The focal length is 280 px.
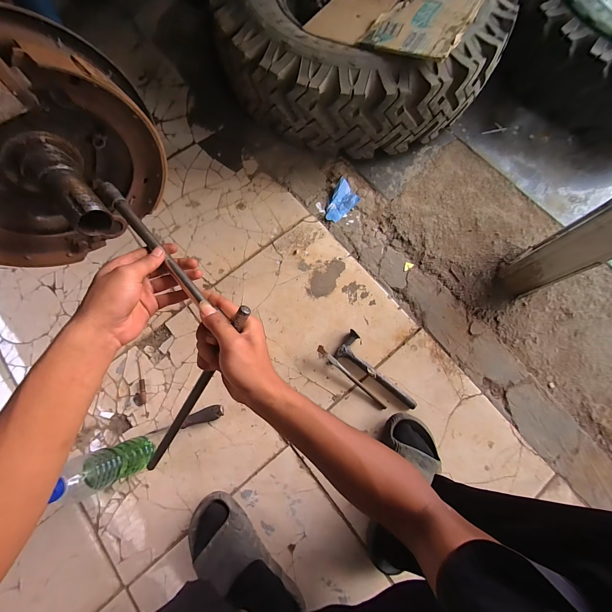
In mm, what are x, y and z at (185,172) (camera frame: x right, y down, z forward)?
(-330, -367, 758)

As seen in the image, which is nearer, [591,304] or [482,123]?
[591,304]

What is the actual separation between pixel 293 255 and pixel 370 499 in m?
0.525

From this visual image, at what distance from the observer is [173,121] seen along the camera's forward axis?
2.629ft

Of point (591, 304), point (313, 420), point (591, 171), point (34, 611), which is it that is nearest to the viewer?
point (313, 420)

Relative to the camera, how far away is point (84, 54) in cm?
28.7

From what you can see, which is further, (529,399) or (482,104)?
(482,104)

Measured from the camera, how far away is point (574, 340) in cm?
62.5

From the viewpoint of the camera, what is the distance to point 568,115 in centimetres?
72.3

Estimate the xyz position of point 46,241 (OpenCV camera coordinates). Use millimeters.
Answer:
(-345, -86, 366)

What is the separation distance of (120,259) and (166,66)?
848 millimetres

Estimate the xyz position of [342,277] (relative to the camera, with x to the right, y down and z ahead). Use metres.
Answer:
(0.090, -0.070, 0.680)

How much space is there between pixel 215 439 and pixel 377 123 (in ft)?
2.619

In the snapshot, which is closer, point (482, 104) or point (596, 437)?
point (596, 437)

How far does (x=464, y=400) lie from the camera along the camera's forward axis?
1.977 feet

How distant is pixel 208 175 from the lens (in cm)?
76.2

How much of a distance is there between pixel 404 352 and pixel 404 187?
0.445 m

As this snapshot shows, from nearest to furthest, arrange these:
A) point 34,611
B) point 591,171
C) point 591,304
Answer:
point 34,611 → point 591,304 → point 591,171

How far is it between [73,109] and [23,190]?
11.4 centimetres

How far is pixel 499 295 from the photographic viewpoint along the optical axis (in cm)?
64.4

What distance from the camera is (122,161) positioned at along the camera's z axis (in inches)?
14.67

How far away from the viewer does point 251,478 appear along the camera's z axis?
569 mm

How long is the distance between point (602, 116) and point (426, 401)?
839mm
